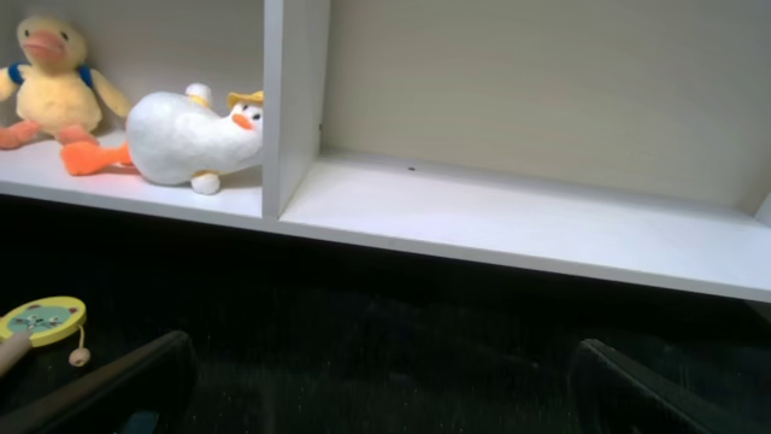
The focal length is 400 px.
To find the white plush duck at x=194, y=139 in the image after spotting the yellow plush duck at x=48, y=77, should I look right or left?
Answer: right
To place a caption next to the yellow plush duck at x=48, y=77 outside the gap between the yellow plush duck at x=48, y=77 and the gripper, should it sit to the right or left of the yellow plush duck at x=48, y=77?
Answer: left
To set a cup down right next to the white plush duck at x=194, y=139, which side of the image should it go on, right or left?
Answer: left
